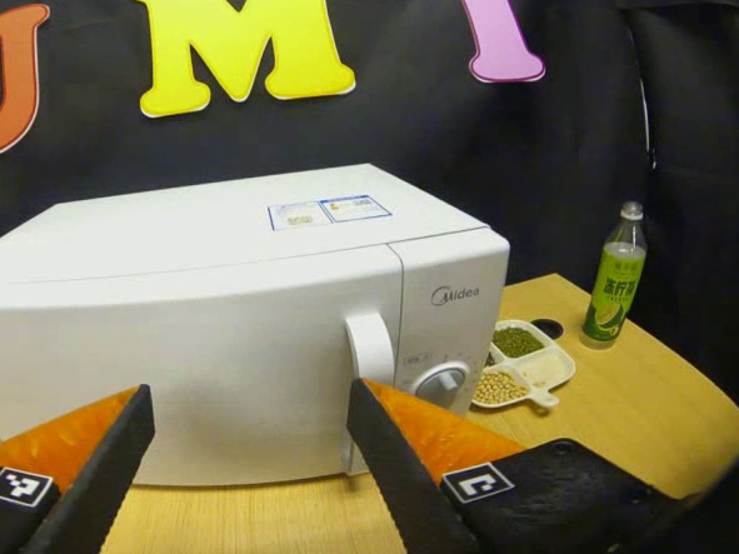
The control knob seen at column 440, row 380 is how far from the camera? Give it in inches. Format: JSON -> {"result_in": 10.1}
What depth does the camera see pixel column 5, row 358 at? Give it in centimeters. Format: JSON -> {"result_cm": 15.6}
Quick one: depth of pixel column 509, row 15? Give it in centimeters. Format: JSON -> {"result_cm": 55.8}
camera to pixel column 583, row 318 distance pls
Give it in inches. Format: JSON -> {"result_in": 20.8}
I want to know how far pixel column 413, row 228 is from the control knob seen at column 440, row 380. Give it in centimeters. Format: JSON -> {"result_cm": 11.4}
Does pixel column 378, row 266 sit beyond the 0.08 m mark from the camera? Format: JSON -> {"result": true}
